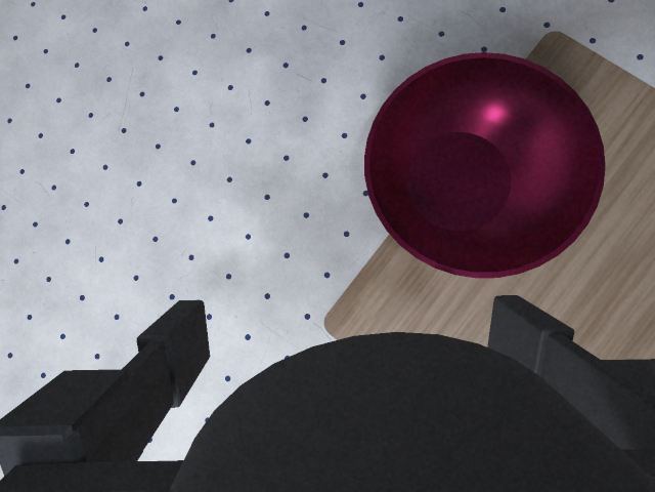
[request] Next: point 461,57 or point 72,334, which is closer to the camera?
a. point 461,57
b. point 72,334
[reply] a.
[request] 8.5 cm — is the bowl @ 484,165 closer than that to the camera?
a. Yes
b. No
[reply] b.
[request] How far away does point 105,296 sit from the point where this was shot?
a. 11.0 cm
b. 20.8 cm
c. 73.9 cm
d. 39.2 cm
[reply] b.
